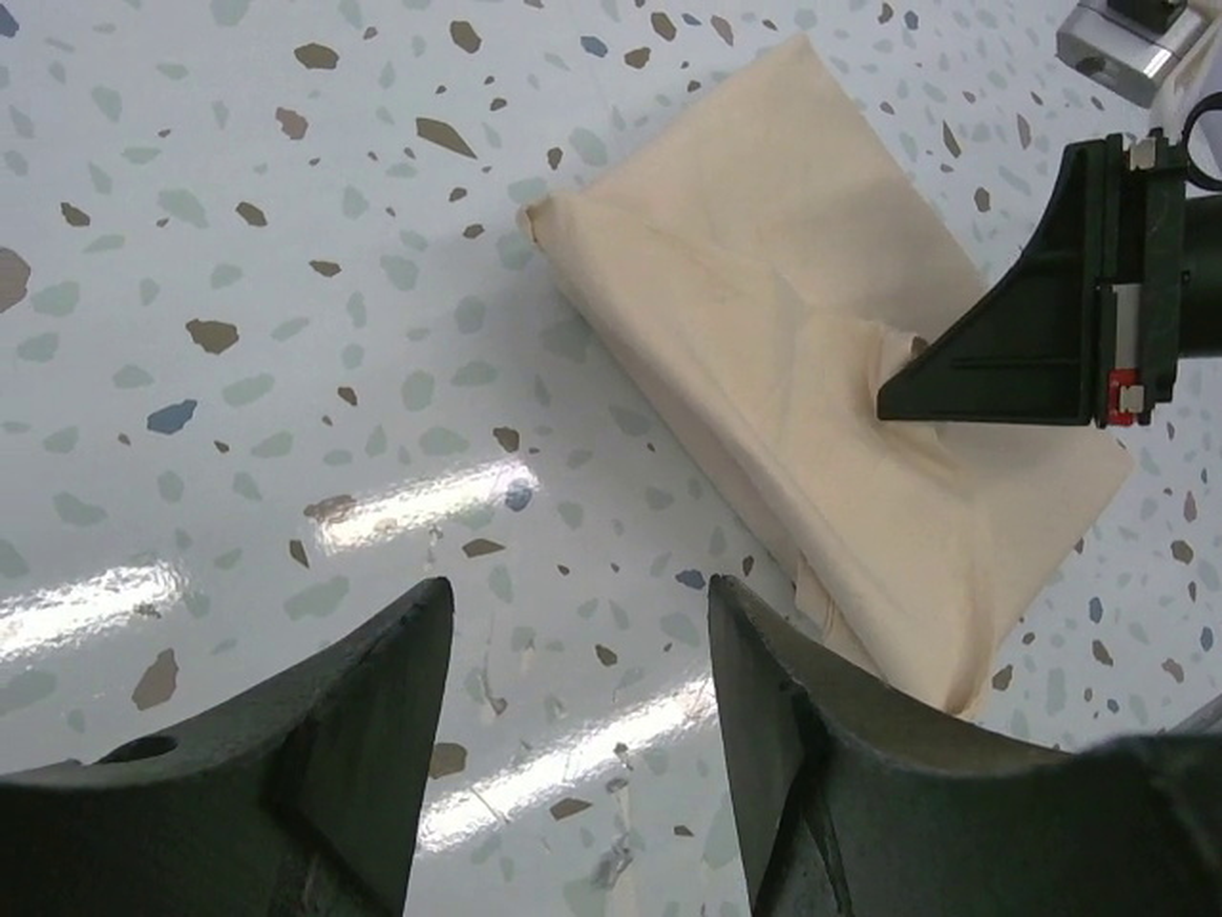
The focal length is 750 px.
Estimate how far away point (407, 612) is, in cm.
12.0
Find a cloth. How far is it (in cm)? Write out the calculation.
Position in the image: (760, 266)
Edges: (658, 137), (1022, 609)
Apparent size = √((1022 − 658)² + (609 − 137)²) = 596 px
Physical size ≈ 26.6 cm
Distance from the camera = focal length × physical size ÷ apparent size = 750 × 26.6 ÷ 596 = 33.5 cm
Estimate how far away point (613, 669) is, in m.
0.34
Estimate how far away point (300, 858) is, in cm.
7.4
